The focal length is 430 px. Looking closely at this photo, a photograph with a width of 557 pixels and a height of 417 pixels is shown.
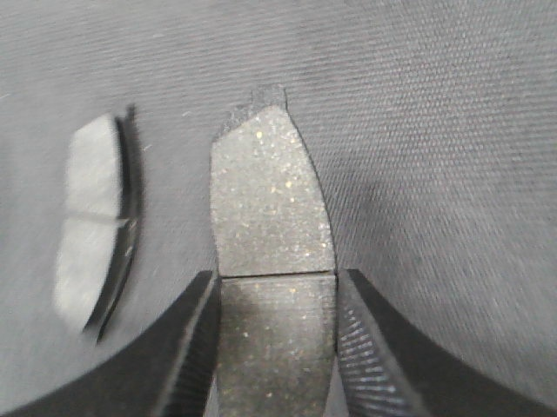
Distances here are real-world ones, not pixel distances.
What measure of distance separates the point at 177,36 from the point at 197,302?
0.146 meters

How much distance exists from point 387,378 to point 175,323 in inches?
1.64

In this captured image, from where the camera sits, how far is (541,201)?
0.144 m

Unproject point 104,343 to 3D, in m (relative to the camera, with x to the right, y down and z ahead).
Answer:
(-0.086, 0.072, 0.212)

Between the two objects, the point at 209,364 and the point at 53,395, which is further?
the point at 209,364

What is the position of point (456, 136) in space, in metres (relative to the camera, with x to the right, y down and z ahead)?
(0.062, -0.021, 0.154)

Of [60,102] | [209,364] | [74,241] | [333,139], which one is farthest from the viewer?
[60,102]

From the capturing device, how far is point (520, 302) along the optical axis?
0.145 m

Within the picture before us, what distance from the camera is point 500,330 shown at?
14.7 centimetres

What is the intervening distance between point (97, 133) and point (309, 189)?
12.8 centimetres

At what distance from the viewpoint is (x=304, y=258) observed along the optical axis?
115mm

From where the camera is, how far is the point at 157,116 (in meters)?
0.203

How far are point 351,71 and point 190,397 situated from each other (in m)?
0.131

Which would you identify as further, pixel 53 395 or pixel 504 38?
pixel 504 38

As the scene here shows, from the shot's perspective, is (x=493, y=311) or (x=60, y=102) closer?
(x=493, y=311)

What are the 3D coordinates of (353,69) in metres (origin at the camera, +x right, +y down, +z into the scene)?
(0.028, -0.049, 0.169)

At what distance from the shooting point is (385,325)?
8.6 centimetres

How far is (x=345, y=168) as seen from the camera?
16.8 cm

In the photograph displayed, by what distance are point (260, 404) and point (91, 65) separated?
0.184m

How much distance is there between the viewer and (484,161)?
5.92 inches

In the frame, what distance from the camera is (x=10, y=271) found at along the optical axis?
239 mm

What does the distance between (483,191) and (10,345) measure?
0.820ft

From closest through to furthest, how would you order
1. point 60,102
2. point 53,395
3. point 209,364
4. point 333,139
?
point 53,395 < point 209,364 < point 333,139 < point 60,102
